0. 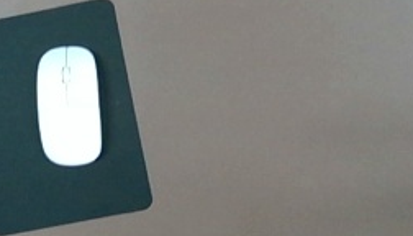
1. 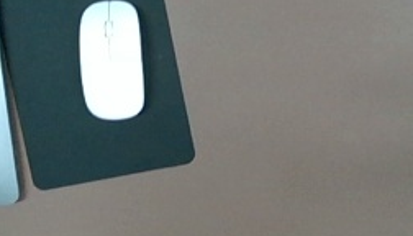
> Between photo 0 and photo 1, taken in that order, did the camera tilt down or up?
down
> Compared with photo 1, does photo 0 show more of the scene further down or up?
up
